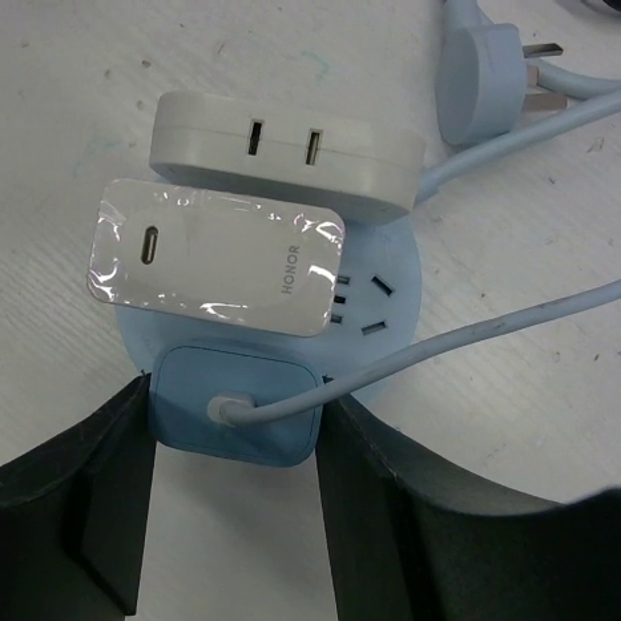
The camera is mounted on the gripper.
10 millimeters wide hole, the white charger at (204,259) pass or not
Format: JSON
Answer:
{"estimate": false}
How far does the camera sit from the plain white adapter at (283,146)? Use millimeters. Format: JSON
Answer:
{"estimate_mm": 113}
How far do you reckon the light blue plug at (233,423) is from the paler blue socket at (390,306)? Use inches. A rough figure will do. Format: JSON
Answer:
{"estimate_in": 3}
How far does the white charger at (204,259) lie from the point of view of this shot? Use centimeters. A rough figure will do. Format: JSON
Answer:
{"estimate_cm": 11}
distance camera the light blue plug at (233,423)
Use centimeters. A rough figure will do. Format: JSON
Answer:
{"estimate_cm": 12}
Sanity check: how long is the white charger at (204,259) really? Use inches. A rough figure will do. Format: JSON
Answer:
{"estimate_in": 2}
